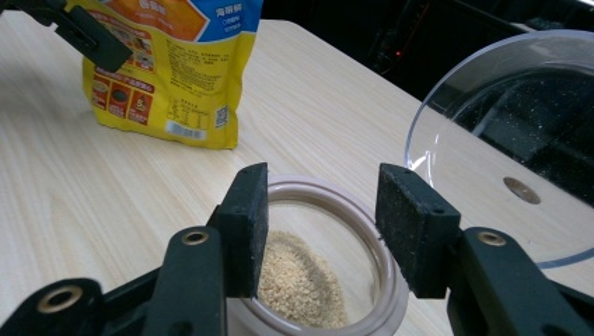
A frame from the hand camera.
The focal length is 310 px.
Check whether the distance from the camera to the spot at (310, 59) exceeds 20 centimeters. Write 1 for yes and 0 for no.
1
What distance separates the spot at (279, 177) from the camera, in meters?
0.141 meters
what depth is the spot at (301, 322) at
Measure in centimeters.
13.7 centimeters
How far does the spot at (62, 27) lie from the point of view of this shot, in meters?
0.193 meters
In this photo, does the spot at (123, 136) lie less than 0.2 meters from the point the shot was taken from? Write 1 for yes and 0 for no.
0
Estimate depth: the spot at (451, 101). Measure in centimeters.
13.1 centimeters
